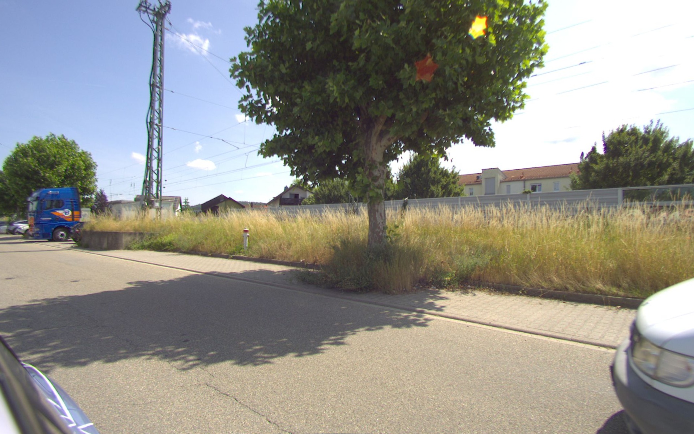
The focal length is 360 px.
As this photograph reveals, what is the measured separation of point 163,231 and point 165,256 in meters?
3.58

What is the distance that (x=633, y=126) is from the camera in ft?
81.3

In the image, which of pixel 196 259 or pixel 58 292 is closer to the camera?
pixel 58 292

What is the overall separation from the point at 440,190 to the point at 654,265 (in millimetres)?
27340

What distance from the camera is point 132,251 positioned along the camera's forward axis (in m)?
18.0

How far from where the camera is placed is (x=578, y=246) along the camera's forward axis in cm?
754

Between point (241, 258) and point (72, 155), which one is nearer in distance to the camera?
point (241, 258)

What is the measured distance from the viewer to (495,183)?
153ft

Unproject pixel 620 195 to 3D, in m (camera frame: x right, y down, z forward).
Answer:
(16.53, -1.19, 21.36)

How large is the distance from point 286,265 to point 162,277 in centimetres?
365

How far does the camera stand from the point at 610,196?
2169 centimetres

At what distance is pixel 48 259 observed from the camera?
15.9 metres

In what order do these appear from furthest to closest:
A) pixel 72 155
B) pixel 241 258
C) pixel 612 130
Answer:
pixel 72 155
pixel 612 130
pixel 241 258

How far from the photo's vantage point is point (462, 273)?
8.12 meters

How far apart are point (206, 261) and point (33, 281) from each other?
18.9 feet

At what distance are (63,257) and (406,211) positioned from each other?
23.9 meters

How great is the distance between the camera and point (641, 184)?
2226cm

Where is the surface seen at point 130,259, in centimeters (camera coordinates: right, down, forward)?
(-910, 182, 1555)

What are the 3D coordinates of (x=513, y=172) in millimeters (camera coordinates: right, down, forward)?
(25512, -6208, 53503)

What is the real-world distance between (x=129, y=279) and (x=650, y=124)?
32964mm

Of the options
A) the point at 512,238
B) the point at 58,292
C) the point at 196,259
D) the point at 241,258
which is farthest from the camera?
the point at 196,259

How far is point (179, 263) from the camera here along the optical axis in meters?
14.0

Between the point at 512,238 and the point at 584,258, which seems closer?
the point at 584,258
